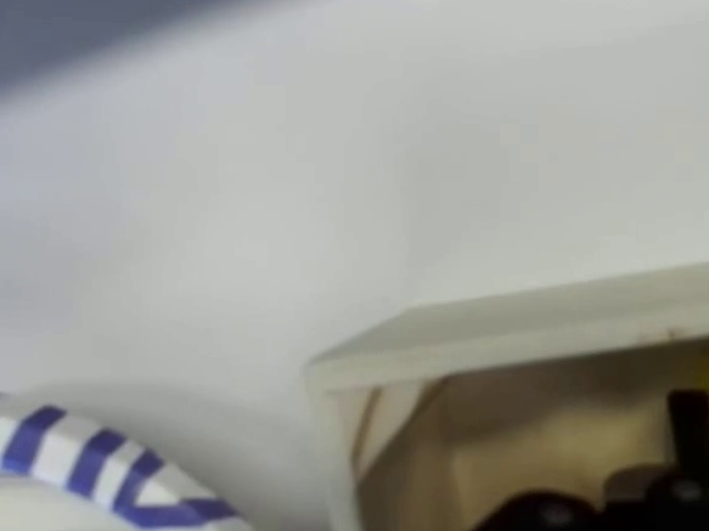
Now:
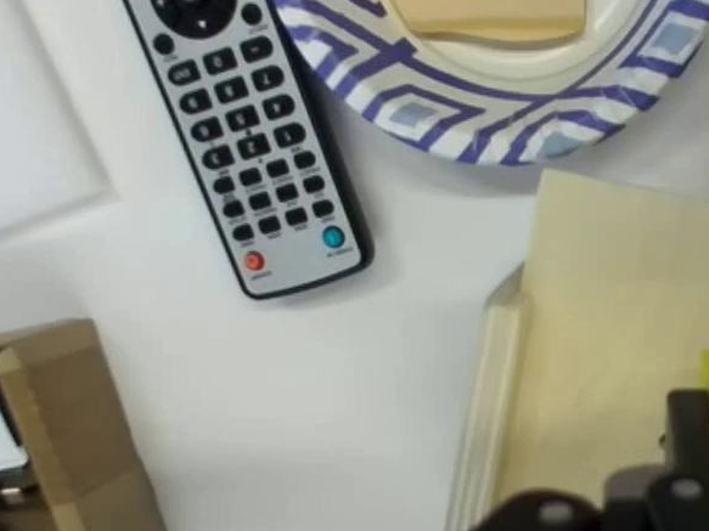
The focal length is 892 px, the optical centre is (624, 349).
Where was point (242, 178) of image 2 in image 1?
out of view
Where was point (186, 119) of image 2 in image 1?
out of view
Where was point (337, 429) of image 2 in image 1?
out of view
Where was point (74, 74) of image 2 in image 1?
out of view
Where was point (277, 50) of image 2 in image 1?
out of view
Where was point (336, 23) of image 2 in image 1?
out of view
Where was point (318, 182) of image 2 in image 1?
out of view
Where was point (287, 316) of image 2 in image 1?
out of view
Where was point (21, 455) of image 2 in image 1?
out of view
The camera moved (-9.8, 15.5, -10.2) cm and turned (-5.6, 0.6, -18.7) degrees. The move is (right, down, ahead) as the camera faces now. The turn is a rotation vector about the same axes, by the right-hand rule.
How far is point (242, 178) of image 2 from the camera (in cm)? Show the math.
Match in image 1: out of view, so can't triangulate
Depth by eye: about 30.6 cm
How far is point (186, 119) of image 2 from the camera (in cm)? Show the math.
Match in image 1: out of view, so can't triangulate
Depth by eye: about 30.4 cm
